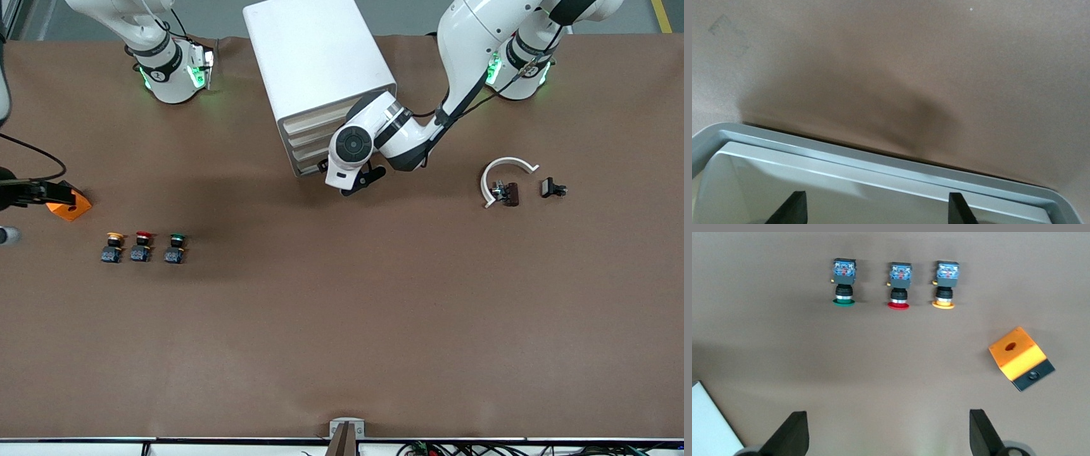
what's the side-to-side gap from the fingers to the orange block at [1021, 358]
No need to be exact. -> right 8in
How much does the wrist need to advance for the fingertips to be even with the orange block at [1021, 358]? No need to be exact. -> 11in
